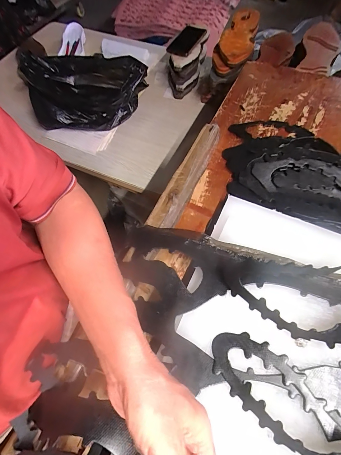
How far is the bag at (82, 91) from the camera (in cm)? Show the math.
Edges: (19, 76), (146, 82)
Real span ≈ 39.3 cm
Span in pixels = √((146 - 19)² + (82 - 76)²) = 127 px
Focal length ≈ 250 px
Depth = focal length × real span / span in pixels = 250 × 39.3 / 127 = 77.4 cm
